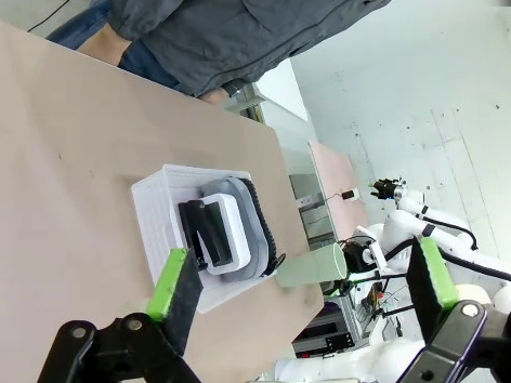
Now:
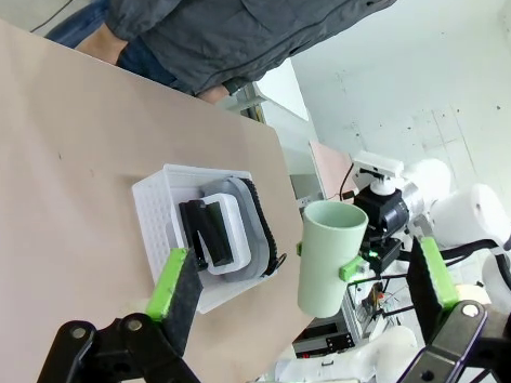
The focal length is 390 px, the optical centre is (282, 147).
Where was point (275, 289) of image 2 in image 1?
[274, 289]
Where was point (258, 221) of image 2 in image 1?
[257, 221]
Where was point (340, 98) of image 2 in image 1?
[339, 98]
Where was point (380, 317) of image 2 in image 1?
[380, 317]
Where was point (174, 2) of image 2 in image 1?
[178, 2]
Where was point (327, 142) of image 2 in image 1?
[326, 142]
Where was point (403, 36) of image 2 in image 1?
[402, 36]
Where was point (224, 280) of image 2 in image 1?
[223, 280]
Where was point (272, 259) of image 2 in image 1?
[271, 259]
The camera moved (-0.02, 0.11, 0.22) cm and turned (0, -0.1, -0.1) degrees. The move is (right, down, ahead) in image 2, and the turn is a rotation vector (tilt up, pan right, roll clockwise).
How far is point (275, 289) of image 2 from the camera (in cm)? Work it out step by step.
In image 1: (274, 289)
Lens distortion: too large to triangulate
Estimated depth ≈ 91.4 cm
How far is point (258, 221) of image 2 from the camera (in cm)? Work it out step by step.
In image 1: (257, 221)
Lens distortion: small
Without the rotation = (257, 221) rotated by (0, 0.1, 0.1) degrees = (258, 221)
Shift in x = 258 − 258 = 0 px, too small to triangulate
Estimated depth ≈ 69.3 cm
